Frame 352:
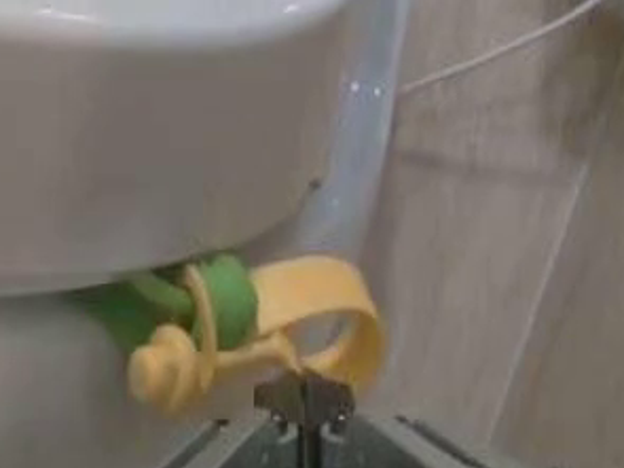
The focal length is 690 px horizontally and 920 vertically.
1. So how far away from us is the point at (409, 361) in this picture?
79.0 centimetres
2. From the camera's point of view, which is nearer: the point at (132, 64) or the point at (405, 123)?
The point at (132, 64)
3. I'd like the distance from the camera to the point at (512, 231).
77.8 centimetres
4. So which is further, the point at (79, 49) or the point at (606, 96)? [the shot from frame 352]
The point at (606, 96)
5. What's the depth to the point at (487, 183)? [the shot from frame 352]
77.5 centimetres
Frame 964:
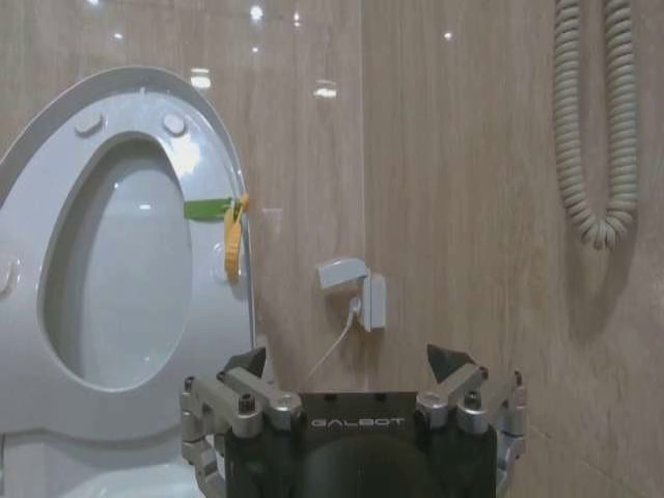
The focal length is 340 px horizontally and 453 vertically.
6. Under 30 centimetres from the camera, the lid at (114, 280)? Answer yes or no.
No
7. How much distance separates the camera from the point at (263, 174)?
86.5 centimetres
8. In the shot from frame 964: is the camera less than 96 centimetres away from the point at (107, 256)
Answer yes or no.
Yes
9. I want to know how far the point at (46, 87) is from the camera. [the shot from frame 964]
72.9 centimetres
